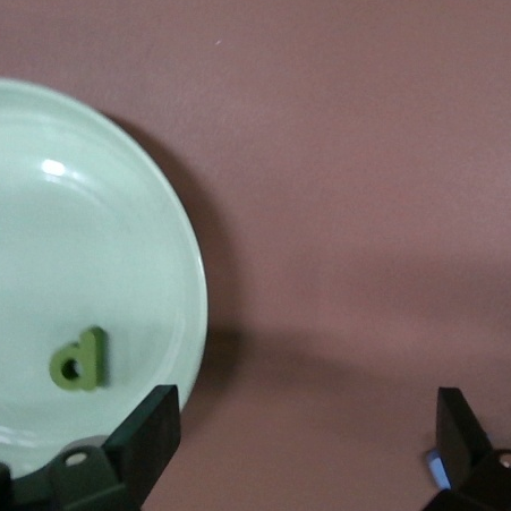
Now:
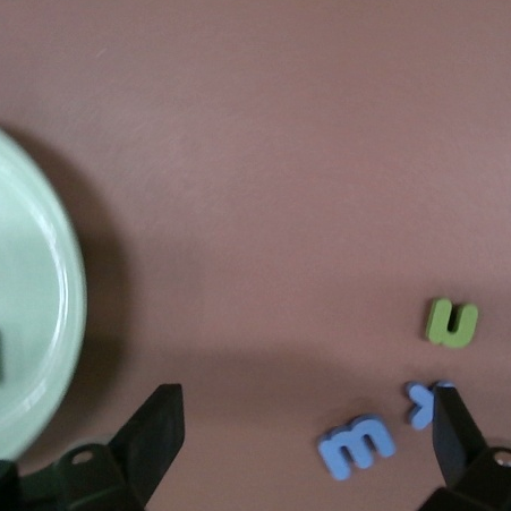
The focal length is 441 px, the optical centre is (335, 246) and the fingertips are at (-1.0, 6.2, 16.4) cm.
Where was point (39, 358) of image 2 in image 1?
[147, 364]
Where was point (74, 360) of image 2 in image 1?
[197, 361]
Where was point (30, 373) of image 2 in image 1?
[137, 378]
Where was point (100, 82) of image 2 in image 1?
[214, 76]
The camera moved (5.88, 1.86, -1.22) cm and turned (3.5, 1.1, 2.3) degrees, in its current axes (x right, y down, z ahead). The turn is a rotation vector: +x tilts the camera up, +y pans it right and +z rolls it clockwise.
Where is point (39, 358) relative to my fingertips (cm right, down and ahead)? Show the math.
Same point in image 1: (147, 364)
Lens distortion: small
Corrected for the turn = (147, 364) rotated by (-3.5, -1.1, -2.3) degrees = (139, 402)
Parallax in x = 139 - 39 = 100 px
Pixels from centre = 139 - 335 = -196 px
Depth = (focal length * move right - pixels from centre * move ahead) / parallax = (441 * 5.88 - (-196) * (-1.22)) / 100 = (2593.08 - 239.12) / 100 = 2353.96 / 100 = 23.5 cm
Right of the camera: about -16.0 cm
Down from the camera: about 6.1 cm
From the fingertips = (right, down, depth) - fingertips = (-16.0, 6.1, 23.5) - (-1.0, 6.2, 16.4) = (-15.0, -0.1, 7.1) cm
Between the fingers? no
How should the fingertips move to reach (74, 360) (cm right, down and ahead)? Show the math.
Same point in image 1: (197, 361)
Lens distortion: small
Corrected for the turn = (197, 361) rotated by (-3.5, -1.1, -2.3) degrees = (190, 397)
Parallax in x = 190 - 74 = 116 px
Pixels from centre = 190 - 335 = -145 px
Depth = (focal length * move right - pixels from centre * move ahead) / parallax = (441 * 5.88 - (-145) * (-1.22)) / 116 = (2593.08 - 176.9) / 116 = 2416.18 / 116 = 20.8 cm
Right of the camera: about -12.5 cm
Down from the camera: about 5.5 cm
From the fingertips = (right, down, depth) - fingertips = (-12.5, 5.5, 20.8) - (-1.0, 6.2, 16.4) = (-11.5, -0.7, 4.4) cm
Between the fingers? no
